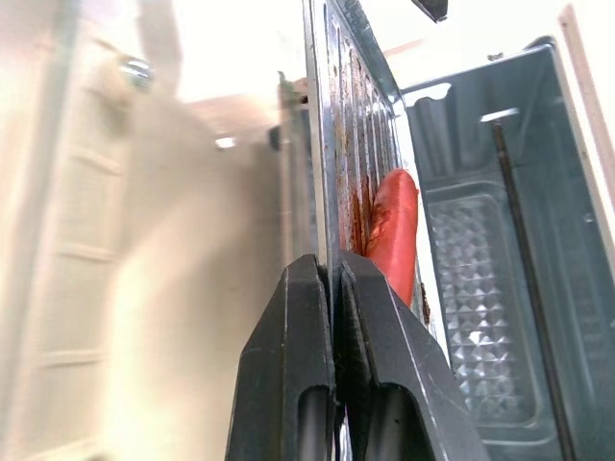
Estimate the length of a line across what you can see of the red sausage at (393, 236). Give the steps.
Real size: about 1.5 cm
Edge pixels: (370, 235), (415, 238)
Size in pixels = sqrt((415 - 370)^2 + (238 - 235)^2) = 45 px
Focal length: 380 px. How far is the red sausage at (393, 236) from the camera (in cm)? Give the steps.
Depth = focal length * real size / size in pixels = 380 * 1.5 / 45 = 12.7 cm
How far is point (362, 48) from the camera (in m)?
0.183
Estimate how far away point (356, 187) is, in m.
0.137
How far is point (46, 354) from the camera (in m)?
0.132
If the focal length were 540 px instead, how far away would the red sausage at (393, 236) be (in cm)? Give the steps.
Depth = focal length * real size / size in pixels = 540 * 1.5 / 45 = 18.0 cm
